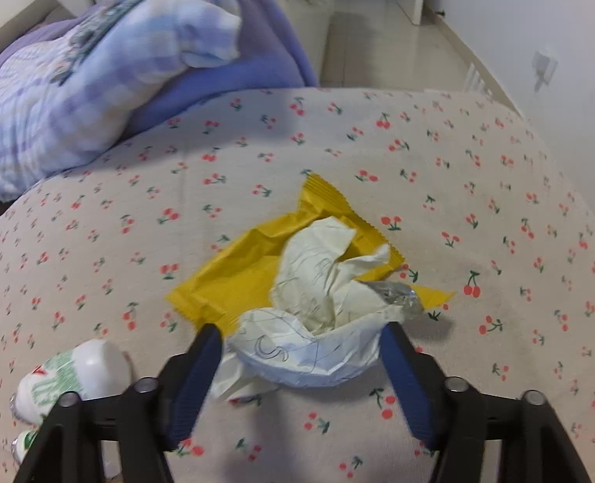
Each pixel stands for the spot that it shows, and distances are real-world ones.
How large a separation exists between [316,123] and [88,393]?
0.263 m

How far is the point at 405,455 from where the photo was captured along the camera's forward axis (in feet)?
0.383

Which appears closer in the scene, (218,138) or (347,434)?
(347,434)

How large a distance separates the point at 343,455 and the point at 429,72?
1301mm

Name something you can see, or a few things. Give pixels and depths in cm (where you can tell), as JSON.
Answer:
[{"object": "yellow wrapper", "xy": [244, 271], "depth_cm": 16.8}, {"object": "crumpled white paper", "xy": [322, 298], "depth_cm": 10.6}, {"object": "socket", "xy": [543, 69]}, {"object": "cherry-print bed cover", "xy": [477, 181], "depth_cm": 20.7}]

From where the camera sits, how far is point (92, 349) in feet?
0.421

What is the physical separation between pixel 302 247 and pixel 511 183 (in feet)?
0.676

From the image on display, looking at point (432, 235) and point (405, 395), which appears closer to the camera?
point (405, 395)

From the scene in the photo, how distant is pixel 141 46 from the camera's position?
0.163 metres

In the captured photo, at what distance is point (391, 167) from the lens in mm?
218

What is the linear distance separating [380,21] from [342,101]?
1.711 metres

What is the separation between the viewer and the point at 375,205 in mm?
199

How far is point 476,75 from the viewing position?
0.668m

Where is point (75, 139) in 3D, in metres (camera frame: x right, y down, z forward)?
(-0.226, -0.106, 0.218)

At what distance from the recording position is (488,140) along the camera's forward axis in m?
0.235

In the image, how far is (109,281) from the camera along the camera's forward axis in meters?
0.182

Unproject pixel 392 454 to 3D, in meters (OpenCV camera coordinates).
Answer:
(0.050, 0.113, 0.118)
